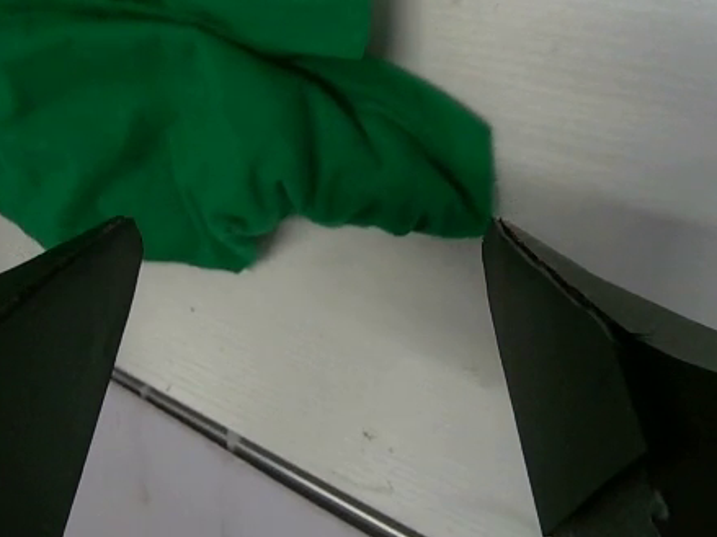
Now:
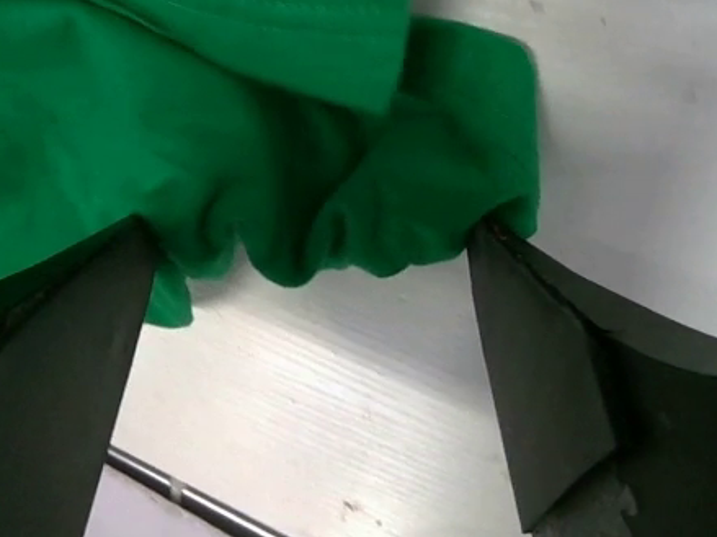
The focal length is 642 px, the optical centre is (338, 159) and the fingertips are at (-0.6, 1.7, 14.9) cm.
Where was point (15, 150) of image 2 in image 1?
[148, 132]
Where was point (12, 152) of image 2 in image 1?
[146, 133]
